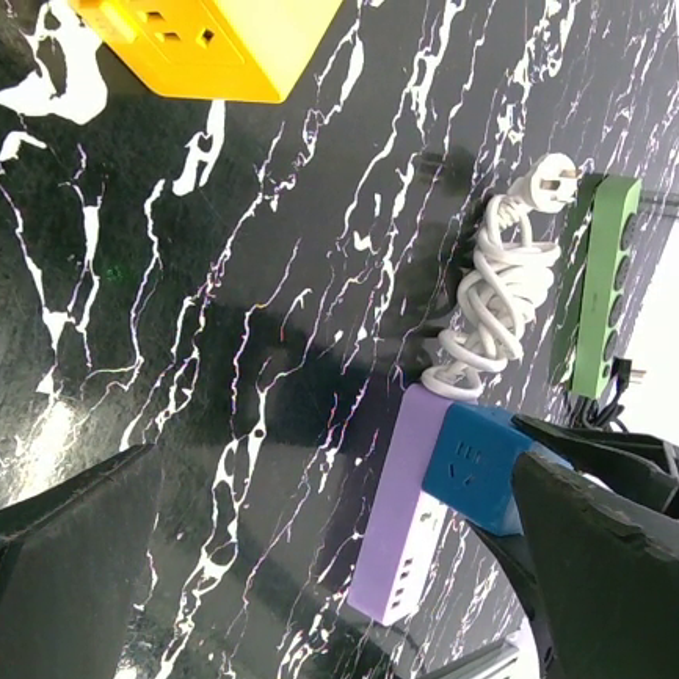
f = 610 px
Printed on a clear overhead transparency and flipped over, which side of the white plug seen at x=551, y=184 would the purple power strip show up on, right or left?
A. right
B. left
A
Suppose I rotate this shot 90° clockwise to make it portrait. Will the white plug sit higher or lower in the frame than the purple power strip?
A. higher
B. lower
B
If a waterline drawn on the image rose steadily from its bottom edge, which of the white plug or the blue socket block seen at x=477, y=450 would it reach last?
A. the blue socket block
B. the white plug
B
